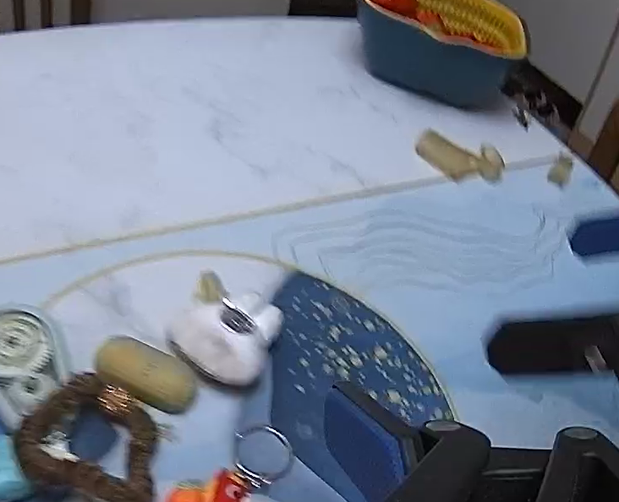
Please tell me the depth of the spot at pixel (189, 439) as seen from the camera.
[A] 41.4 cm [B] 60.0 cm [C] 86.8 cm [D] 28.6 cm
D
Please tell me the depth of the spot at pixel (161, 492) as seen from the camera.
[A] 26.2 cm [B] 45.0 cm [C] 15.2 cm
A
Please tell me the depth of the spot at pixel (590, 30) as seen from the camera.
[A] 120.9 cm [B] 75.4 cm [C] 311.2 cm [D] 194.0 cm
D
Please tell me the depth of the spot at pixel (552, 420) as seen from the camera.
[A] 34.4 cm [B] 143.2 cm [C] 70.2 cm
A
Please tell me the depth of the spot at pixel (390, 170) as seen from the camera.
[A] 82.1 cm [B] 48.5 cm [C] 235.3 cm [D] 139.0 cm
B
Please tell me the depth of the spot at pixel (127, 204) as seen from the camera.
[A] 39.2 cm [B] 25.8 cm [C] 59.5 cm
A
